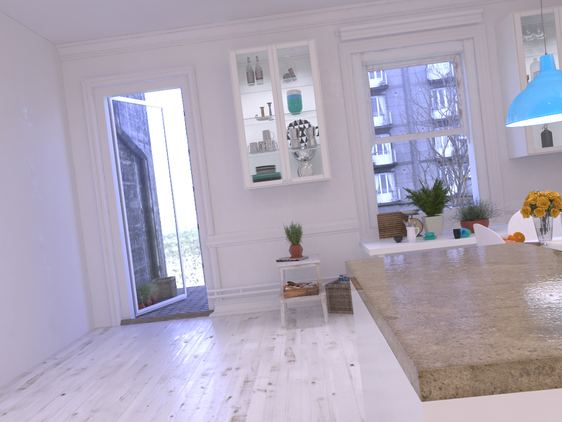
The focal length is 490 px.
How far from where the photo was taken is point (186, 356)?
3718 millimetres

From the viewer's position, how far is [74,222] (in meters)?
4.90

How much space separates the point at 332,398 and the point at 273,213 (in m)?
2.55

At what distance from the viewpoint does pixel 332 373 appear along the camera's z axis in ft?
9.87

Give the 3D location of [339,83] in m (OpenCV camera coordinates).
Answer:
(0.59, -1.28, 4.90)

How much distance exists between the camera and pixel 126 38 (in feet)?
16.2

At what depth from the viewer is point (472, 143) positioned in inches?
194

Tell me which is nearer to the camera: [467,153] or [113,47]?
[113,47]

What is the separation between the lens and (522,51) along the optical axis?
4431mm

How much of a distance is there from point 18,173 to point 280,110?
232cm

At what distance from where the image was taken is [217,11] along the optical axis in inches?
181

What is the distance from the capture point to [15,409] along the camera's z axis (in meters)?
3.03

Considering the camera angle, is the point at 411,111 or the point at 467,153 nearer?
the point at 411,111

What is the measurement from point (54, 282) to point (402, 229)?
3237mm

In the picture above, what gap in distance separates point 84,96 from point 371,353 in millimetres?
4589

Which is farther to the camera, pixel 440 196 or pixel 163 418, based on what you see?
pixel 440 196

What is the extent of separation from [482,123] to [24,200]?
170 inches

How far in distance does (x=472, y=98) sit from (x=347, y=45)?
137 centimetres

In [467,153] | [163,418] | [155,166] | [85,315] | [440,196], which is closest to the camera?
[163,418]

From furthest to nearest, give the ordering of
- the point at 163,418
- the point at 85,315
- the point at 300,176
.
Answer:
the point at 85,315, the point at 300,176, the point at 163,418

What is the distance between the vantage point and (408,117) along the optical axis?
16.5 ft

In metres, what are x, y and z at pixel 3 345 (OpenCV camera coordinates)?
(-2.04, 0.99, 3.57)

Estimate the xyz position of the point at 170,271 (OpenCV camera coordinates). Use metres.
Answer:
(-1.33, 0.73, 5.87)
